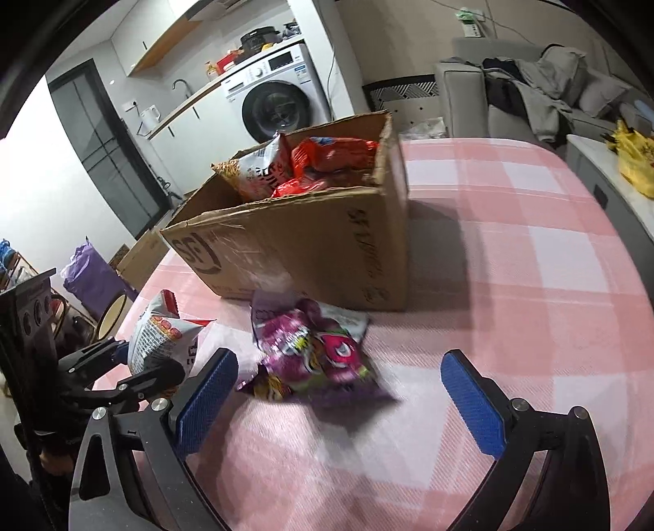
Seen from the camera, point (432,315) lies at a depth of 8.3 inches.
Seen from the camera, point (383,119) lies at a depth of 9.7 inches.
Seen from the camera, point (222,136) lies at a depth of 80.2 inches.
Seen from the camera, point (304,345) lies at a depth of 6.1 inches.
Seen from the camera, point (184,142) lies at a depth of 84.1 inches.
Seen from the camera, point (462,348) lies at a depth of 7.2 inches.
